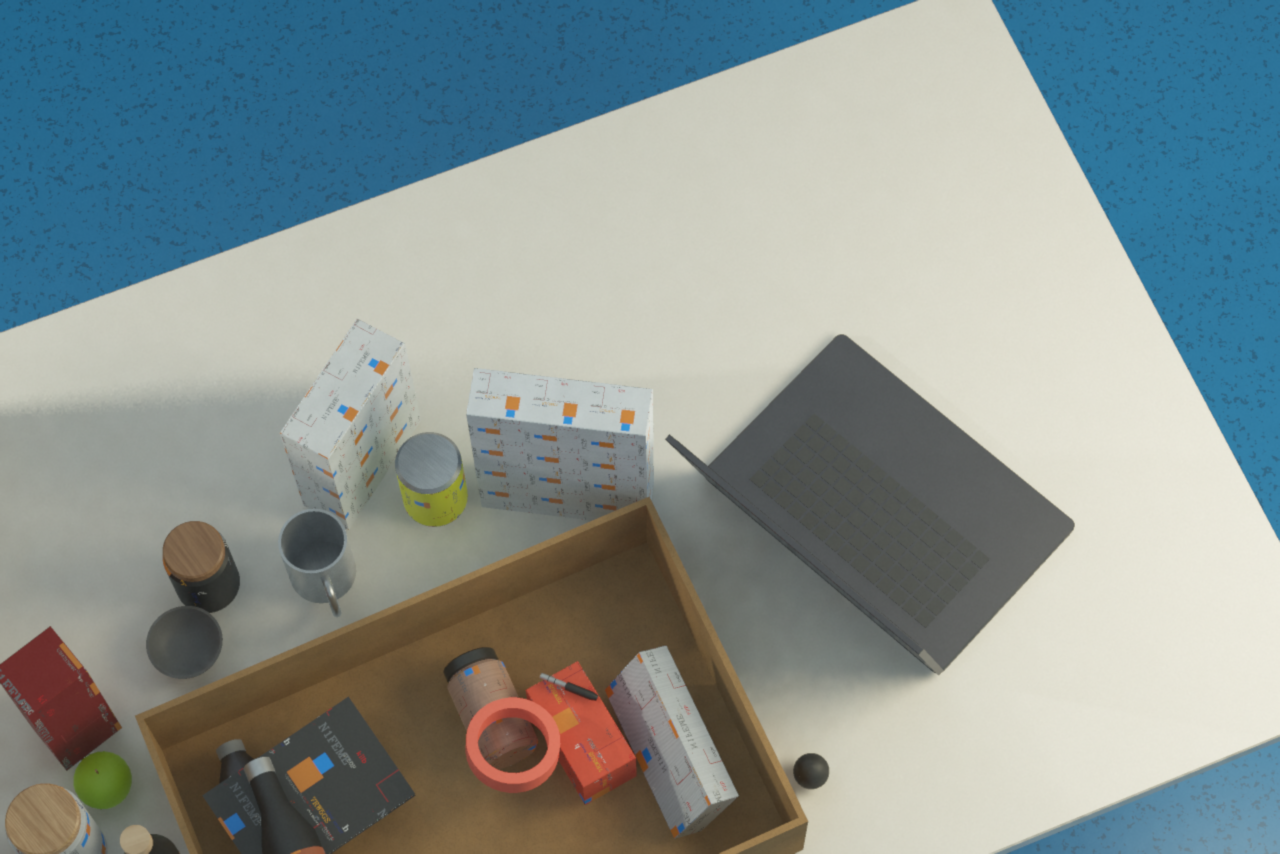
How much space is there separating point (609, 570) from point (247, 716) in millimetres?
433

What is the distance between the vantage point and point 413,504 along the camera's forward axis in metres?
3.129

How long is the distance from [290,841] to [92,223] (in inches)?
54.52

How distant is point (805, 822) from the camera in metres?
2.923

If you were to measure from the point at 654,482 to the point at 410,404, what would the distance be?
0.292 m

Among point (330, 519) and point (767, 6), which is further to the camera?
point (767, 6)

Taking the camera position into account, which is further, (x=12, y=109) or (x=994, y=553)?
(x=12, y=109)

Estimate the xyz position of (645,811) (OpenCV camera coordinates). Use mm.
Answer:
(6, 418, 3049)

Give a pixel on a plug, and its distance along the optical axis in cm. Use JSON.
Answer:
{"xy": [571, 687], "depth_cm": 301.6}

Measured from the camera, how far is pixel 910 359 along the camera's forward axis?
325.9 centimetres

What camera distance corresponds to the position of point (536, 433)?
116.79 inches

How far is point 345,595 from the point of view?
10.342 ft

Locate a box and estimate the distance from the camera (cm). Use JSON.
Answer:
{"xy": [560, 444], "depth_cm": 298.6}

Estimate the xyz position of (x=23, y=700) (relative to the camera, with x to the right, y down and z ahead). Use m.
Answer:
(-0.636, 0.282, 2.895)

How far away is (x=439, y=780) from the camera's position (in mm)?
3065

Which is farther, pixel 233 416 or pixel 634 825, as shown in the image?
pixel 233 416

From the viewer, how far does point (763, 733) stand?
2.961 m

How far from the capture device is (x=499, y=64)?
4113mm

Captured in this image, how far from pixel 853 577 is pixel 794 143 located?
1.839ft
